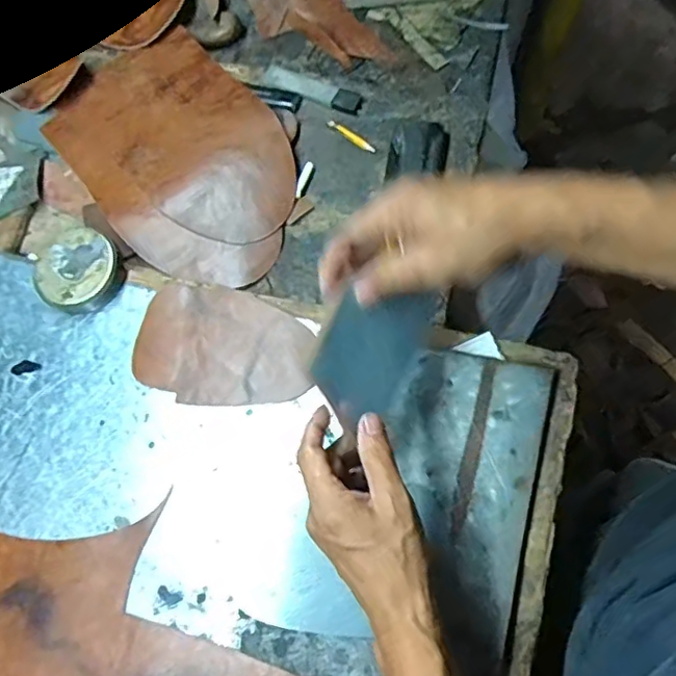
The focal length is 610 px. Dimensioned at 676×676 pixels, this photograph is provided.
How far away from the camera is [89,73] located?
0.682 meters

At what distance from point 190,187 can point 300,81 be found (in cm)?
16.6

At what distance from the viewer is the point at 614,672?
1.189 feet

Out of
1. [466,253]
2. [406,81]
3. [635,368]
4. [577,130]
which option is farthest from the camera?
[577,130]

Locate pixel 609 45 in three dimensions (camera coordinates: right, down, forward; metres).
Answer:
(0.698, -0.752, 1.571)

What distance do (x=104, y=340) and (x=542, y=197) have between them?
15.51 inches

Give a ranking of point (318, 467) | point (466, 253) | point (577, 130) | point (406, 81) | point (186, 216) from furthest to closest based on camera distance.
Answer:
1. point (577, 130)
2. point (406, 81)
3. point (186, 216)
4. point (318, 467)
5. point (466, 253)

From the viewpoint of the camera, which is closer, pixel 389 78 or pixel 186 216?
pixel 186 216

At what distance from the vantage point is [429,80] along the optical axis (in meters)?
0.648

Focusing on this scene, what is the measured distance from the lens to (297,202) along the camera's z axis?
59.5 cm

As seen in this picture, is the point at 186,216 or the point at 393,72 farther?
the point at 393,72

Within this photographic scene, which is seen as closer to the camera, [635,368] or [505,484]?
[505,484]

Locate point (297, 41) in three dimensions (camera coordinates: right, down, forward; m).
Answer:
(-0.045, -0.336, 0.693)

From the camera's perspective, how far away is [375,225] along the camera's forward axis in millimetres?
373

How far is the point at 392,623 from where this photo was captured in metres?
0.358

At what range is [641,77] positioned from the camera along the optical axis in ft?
5.181

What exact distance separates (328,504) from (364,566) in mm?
42

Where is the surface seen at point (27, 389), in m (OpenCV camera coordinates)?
(-0.275, 0.046, 0.541)

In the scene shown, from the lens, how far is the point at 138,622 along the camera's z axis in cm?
46.3

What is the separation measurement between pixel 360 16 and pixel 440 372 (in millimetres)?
462

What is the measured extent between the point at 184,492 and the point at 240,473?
48 millimetres

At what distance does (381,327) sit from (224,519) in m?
0.202

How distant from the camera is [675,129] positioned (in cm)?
157.4
